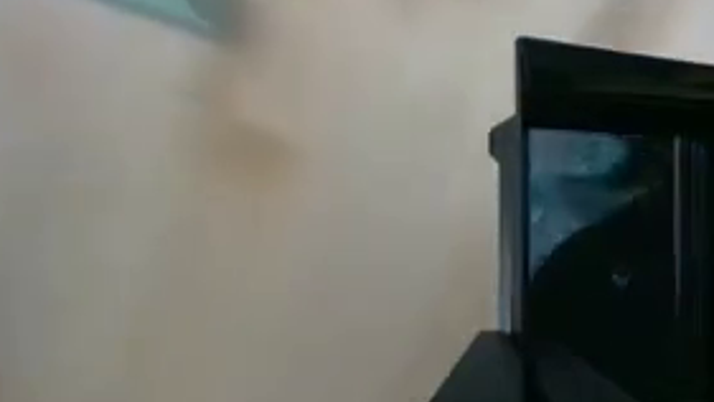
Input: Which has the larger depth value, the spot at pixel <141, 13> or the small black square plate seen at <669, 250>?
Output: the spot at pixel <141, 13>
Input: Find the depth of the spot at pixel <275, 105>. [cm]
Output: about 25.3 cm
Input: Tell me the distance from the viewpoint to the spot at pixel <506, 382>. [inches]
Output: about 3.4 in
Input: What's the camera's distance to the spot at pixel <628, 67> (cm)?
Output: about 11.6 cm
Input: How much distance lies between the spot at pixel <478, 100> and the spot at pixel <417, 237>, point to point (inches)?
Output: about 1.8 in
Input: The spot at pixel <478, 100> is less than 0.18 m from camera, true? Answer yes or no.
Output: no
